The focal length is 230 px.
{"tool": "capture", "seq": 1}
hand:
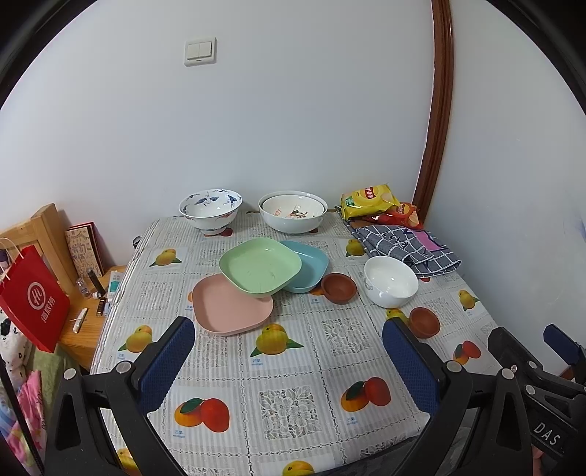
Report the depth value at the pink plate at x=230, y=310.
It's about 0.394m away.

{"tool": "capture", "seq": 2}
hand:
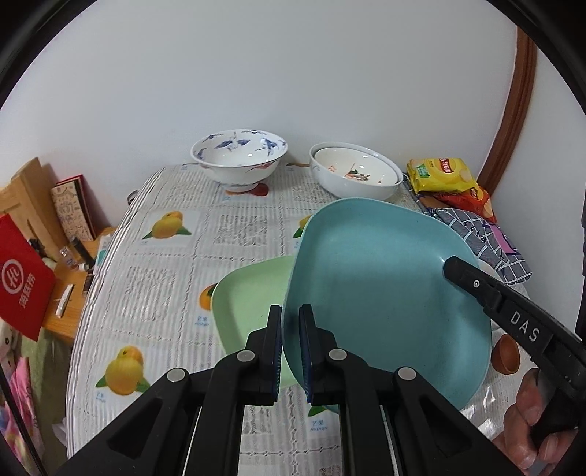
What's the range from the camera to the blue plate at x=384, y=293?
I'd say 0.148m.

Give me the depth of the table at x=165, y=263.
Close to 0.282m.

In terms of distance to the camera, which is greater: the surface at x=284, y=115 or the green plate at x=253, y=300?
That would be the surface at x=284, y=115.

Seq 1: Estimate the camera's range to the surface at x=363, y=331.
The depth is 0.378m.

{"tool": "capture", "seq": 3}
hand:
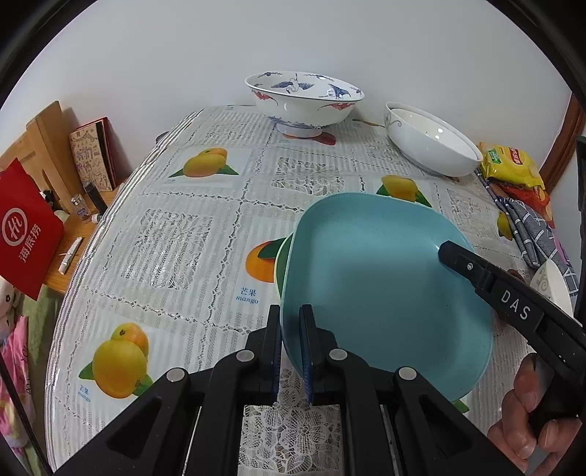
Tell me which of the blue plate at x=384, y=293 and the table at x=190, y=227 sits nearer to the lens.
I'd say the blue plate.

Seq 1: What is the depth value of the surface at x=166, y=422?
The surface at x=166, y=422 sits about 0.216m away.

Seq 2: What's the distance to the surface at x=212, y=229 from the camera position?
Approximately 0.334m.

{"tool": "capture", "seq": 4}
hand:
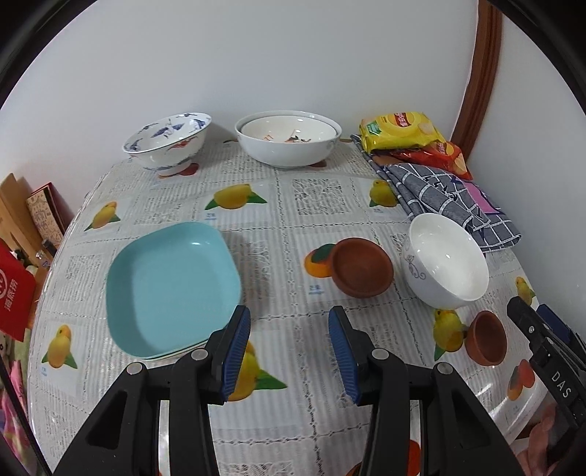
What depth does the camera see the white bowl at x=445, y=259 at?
I'd say 0.242m.

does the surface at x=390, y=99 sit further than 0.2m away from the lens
yes

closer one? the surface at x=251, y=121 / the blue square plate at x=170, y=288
The nearer one is the blue square plate at x=170, y=288.

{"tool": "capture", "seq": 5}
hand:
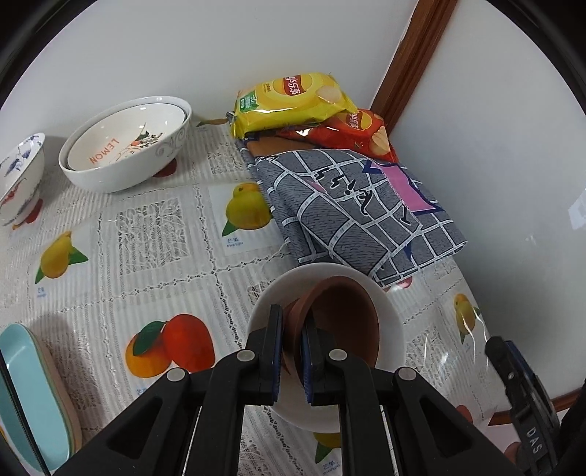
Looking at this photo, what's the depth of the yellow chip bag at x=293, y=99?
It's about 0.264m away.

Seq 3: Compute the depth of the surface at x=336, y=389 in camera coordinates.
The surface at x=336, y=389 sits about 0.065m away.

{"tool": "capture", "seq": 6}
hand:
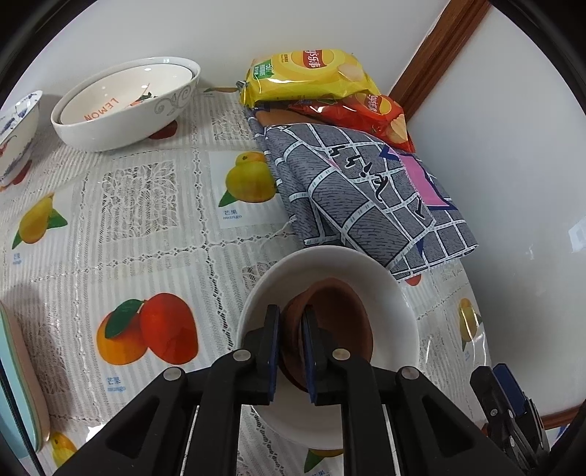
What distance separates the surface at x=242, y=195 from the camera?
Maybe 0.205m.

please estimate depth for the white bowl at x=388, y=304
It's about 0.144m away.

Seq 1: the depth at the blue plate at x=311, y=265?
Looks like 0.507m.

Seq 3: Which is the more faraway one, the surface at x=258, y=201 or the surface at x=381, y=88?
The surface at x=381, y=88 is more distant.

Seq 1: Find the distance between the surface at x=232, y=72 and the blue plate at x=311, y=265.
About 0.566m, straight-line.

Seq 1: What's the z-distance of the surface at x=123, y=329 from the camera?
0.326m.

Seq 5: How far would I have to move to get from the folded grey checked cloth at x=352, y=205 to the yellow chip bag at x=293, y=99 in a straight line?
approx 0.177m

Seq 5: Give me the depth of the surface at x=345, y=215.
Approximately 0.189m.

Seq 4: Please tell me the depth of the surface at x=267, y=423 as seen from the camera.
Approximately 0.150m.

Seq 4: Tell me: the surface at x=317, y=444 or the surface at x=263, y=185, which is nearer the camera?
The surface at x=317, y=444 is closer.

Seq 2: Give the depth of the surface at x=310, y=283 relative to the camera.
I'd estimate 0.138m.

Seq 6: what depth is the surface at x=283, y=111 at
About 0.279m from the camera.

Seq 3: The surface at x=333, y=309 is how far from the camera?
About 0.140m.

